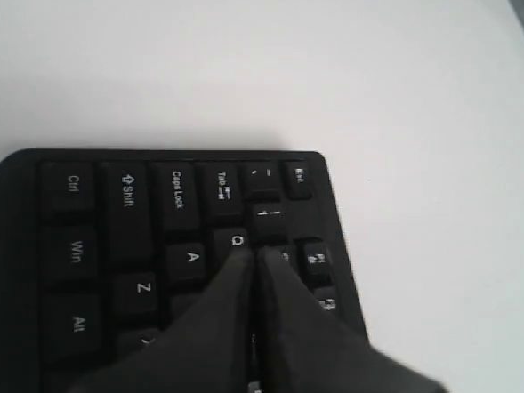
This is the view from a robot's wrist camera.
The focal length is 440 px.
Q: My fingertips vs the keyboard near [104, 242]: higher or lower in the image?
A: Lower.
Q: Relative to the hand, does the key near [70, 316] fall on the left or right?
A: Left.
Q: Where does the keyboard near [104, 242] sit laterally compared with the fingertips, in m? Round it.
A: Left: 0.05 m.
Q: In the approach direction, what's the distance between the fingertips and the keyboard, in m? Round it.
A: ~0.04 m.
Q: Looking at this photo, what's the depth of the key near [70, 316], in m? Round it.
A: ~0.14 m.
